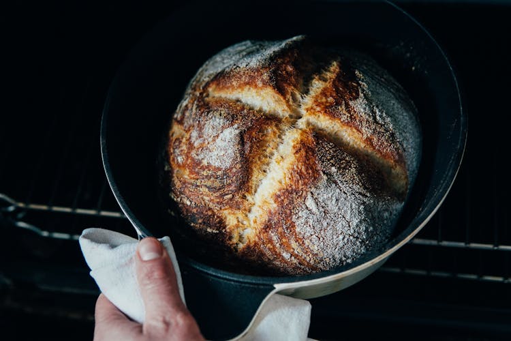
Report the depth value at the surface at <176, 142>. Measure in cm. Its depth is about 63.2 cm.
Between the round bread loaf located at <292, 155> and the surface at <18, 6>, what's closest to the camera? It looks like the round bread loaf located at <292, 155> is nearer.
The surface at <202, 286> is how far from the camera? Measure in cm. Approximately 55.9 cm.
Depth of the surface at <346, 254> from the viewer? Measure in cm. Depth: 58.6 cm.
